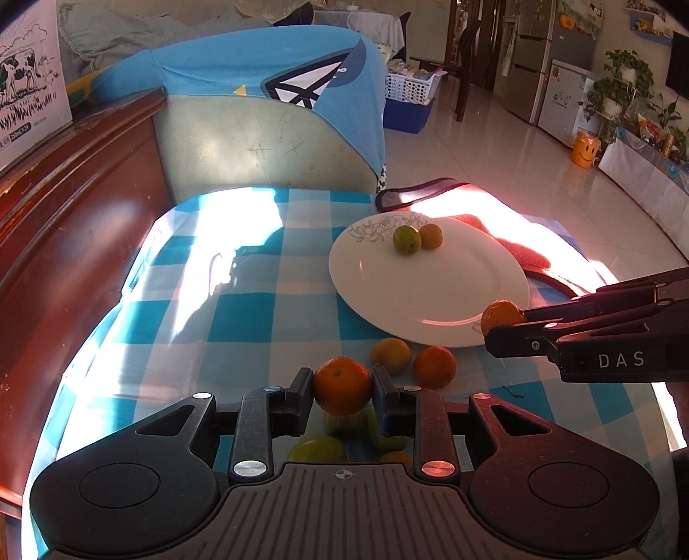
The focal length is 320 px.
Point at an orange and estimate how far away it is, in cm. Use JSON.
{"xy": [342, 384], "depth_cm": 13.4}
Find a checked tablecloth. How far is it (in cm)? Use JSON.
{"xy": [241, 319], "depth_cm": 27.1}
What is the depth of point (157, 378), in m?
0.224
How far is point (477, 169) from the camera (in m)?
1.369
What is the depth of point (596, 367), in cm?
9.8
